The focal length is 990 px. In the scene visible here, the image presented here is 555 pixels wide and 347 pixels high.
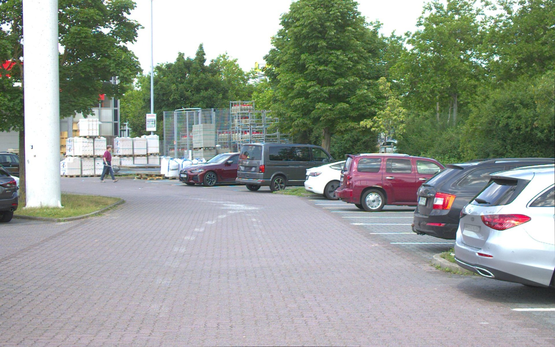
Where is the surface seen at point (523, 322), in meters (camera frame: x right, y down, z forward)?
(2.32, 1.42, 9.29)

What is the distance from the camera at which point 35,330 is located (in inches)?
345

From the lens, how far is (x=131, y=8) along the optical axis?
28.5m

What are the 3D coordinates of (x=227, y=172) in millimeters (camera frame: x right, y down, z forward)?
(-2130, 109, 43678)

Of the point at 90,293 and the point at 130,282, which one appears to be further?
the point at 130,282

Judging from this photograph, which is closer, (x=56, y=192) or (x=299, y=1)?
(x=56, y=192)

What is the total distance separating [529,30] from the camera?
57.0 metres

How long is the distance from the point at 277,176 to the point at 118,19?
1201 centimetres

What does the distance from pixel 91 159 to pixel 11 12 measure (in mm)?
28251

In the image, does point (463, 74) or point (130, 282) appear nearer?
point (130, 282)

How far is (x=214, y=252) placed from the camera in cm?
1584

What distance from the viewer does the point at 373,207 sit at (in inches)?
1049

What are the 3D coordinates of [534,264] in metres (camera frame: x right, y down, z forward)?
(2.58, 0.94, 9.89)

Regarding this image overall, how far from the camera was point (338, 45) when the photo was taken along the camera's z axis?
47.0 meters

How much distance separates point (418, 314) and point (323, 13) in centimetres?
3798

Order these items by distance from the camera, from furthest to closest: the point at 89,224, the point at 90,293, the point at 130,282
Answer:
1. the point at 89,224
2. the point at 130,282
3. the point at 90,293

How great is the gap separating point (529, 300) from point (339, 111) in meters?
35.5

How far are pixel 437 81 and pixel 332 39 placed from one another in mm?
22882

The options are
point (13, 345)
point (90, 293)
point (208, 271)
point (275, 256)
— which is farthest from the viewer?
point (275, 256)

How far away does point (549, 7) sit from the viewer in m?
55.8

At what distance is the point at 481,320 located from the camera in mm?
9402

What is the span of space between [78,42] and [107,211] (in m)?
4.88

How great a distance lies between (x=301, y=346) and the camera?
8057 millimetres
